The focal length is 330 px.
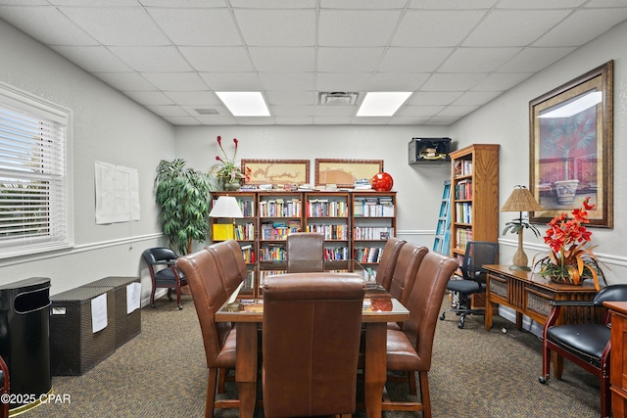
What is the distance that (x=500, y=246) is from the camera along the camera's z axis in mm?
4273

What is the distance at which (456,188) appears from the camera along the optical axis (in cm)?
492

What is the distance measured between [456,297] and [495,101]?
2650 mm

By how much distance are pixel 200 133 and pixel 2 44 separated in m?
3.19

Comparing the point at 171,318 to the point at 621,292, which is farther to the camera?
the point at 171,318

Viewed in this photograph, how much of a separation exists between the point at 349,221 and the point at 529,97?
9.51ft

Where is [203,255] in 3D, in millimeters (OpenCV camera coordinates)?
(-729, 305, 2199)

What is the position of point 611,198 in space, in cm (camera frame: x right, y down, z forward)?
(244, -9, 271)

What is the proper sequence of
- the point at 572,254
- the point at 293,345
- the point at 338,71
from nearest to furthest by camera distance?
the point at 293,345 < the point at 572,254 < the point at 338,71

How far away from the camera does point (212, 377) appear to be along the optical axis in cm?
202

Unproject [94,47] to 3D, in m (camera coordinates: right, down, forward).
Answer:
(-1.95, -1.44, 2.95)

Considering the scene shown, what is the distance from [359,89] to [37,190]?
343cm

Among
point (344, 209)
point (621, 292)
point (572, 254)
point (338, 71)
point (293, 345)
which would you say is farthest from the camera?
point (344, 209)

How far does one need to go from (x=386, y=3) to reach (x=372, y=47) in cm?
64

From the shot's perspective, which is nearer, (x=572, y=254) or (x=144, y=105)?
(x=572, y=254)

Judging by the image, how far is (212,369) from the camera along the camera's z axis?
2.01m

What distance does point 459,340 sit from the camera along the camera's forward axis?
3416mm

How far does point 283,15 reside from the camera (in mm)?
2504

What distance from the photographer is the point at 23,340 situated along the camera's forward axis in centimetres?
226

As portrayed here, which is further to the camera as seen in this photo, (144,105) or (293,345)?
(144,105)

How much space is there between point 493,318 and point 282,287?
3.68 metres

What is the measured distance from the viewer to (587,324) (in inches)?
96.0

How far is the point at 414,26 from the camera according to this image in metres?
2.68
